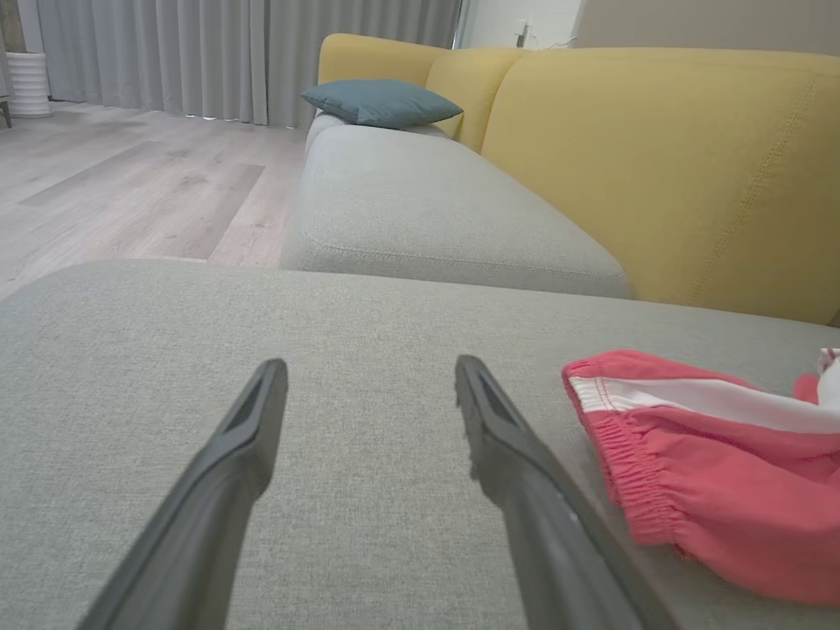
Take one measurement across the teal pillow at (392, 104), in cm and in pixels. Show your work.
Physical size ≈ 56.7 cm
Opposite edges: (311, 104), (454, 104)
Apparent size = 454 - 311 = 143 px
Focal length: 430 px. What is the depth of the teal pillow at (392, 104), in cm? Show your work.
Depth = focal length × physical size / apparent size = 430 × 56.7 / 143 = 170.5 cm
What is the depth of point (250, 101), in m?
3.310
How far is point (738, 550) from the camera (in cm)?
17.7
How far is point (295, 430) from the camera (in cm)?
24.8
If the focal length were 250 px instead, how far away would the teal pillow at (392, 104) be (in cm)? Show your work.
Depth = focal length × physical size / apparent size = 250 × 56.7 / 143 = 99.1 cm
